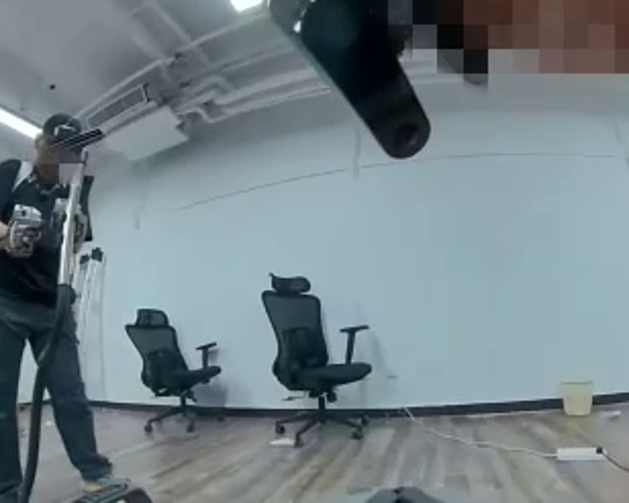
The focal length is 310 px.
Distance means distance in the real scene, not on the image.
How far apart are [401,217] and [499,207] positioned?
0.83m

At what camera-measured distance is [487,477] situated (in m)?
0.91

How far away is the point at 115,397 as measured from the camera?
341.0 cm

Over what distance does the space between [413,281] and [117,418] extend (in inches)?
130.12

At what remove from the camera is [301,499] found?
987 millimetres

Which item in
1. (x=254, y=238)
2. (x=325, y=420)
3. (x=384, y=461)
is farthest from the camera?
(x=254, y=238)

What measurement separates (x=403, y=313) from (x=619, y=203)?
2.19 metres

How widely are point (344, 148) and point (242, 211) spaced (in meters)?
1.17

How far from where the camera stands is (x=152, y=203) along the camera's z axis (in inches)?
152.88

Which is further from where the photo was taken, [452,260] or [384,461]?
[452,260]

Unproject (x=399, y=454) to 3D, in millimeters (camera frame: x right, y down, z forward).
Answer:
(420, 1071, 1347)

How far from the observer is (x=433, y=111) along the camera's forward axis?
9.311ft

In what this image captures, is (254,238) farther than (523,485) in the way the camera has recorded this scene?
Yes

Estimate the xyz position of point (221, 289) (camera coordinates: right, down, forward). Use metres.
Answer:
(-0.924, 0.346, 3.102)

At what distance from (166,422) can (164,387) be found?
42.4cm

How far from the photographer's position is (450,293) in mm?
2274

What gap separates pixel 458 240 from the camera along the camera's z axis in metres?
2.38

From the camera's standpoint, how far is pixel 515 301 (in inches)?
81.05

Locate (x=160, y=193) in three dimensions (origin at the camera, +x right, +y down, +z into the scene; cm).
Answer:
(-187.7, -76.2, 386.9)

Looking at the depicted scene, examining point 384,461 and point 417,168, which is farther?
point 417,168

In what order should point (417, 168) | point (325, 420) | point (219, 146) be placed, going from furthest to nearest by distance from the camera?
point (219, 146) → point (417, 168) → point (325, 420)

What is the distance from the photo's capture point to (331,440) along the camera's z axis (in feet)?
5.64

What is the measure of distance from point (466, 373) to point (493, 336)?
36.5 centimetres
